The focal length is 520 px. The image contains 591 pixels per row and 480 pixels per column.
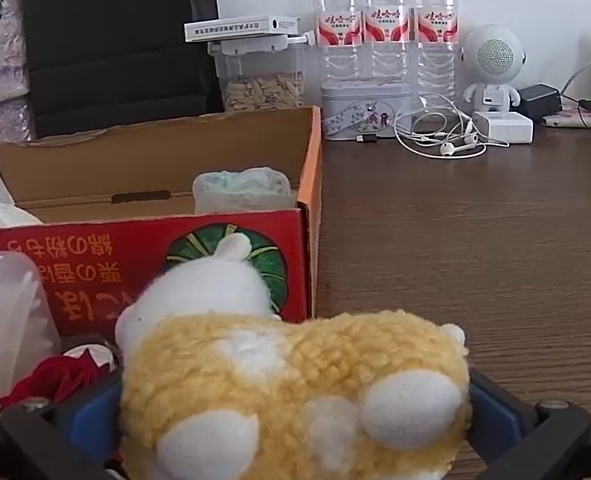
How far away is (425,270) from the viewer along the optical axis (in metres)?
0.308

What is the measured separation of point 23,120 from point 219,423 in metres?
0.717

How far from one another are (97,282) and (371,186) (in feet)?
0.893

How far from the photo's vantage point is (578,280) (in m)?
0.280

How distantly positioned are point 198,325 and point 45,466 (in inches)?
2.33

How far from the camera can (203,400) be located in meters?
0.103

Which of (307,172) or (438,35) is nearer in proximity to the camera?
(307,172)

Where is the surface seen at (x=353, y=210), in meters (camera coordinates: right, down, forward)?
(0.045, -0.023, 0.400)

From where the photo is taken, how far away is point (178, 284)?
151 mm

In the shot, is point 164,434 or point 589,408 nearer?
point 164,434

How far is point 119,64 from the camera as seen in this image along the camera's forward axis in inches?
23.96

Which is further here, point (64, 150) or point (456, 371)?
point (64, 150)

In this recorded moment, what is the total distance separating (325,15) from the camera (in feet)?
2.035

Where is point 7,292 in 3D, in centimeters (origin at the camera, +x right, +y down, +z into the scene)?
(-12.6, 2.2, 20.2)

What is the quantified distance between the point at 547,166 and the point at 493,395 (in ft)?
1.438

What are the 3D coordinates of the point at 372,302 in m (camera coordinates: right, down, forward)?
(0.042, 0.034, 0.280)

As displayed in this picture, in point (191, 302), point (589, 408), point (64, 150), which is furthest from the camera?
point (64, 150)

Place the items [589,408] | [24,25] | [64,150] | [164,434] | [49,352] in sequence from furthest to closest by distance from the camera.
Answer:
[24,25], [64,150], [49,352], [589,408], [164,434]

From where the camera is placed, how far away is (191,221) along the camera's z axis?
21.9cm

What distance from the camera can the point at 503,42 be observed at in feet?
1.940

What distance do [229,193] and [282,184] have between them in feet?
0.110

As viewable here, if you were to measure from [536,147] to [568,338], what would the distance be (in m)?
0.363

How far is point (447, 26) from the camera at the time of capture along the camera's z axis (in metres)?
0.604
